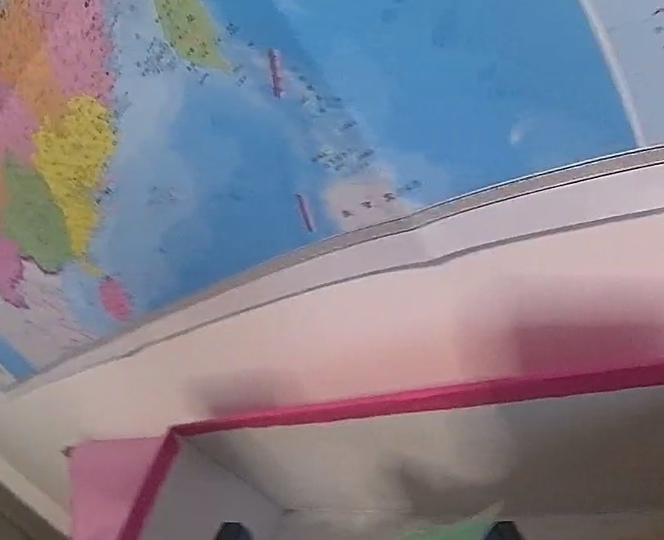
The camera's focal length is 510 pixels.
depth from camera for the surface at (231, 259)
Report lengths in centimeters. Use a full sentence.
Seen from the camera, the surface at (231, 259) lies at a depth of 21.8 cm.
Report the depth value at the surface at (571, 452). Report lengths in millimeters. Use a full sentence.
From the viewpoint of this photo, the surface at (571, 452) is 146 mm away.
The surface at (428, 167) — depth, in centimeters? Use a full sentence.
From the viewpoint of this photo, the surface at (428, 167) is 15.4 cm away.
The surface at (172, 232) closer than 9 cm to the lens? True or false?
False.
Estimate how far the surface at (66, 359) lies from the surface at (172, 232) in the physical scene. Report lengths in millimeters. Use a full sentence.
The estimated distance from the surface at (66, 359) to the surface at (172, 232) is 240 mm.
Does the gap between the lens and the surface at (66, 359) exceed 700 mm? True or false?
False.
